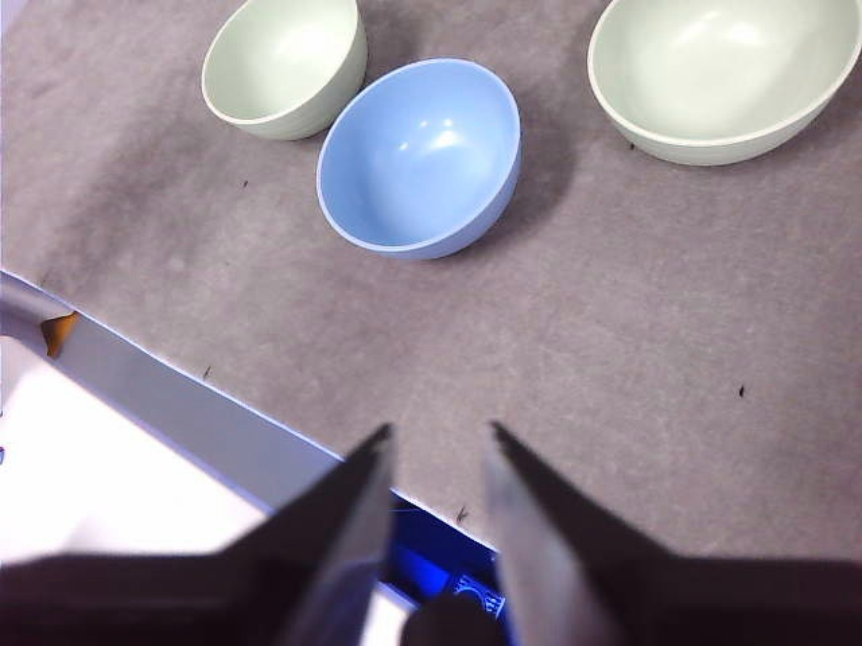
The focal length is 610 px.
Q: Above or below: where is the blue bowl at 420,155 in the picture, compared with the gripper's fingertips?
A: The blue bowl at 420,155 appears above the gripper's fingertips in the picture.
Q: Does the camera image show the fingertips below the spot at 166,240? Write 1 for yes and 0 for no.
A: 1.
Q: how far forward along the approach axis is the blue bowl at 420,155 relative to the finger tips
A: Looks like 32.9 centimeters.
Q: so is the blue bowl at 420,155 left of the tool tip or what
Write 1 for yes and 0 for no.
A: 1
